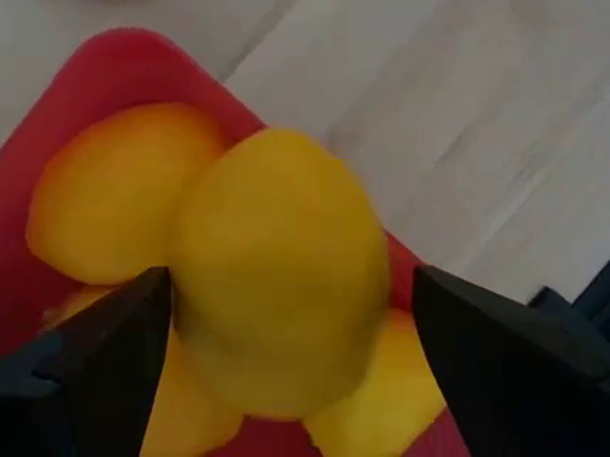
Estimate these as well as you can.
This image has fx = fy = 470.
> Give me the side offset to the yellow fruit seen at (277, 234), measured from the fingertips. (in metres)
0.005 m left
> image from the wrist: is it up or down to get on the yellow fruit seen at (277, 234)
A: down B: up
B
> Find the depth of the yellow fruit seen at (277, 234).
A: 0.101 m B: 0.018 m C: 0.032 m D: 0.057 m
A
